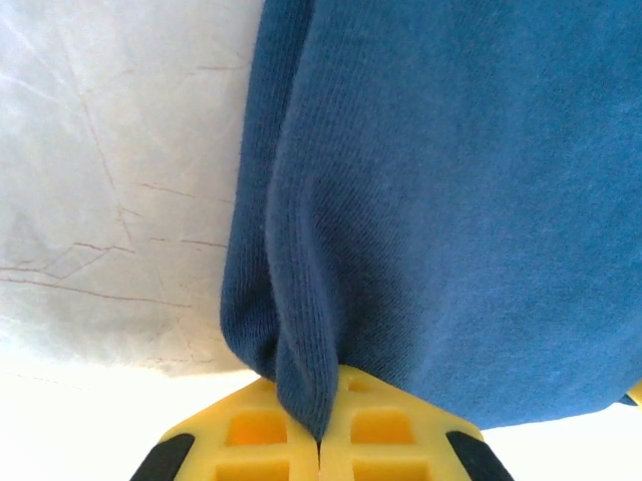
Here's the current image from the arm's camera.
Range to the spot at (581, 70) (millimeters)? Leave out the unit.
83
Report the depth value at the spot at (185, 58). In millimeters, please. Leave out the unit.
60
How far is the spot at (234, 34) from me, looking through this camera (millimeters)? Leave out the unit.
61
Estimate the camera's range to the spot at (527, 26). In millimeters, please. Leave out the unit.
74
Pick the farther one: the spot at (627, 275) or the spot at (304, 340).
spot at (627, 275)
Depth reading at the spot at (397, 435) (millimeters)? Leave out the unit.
71
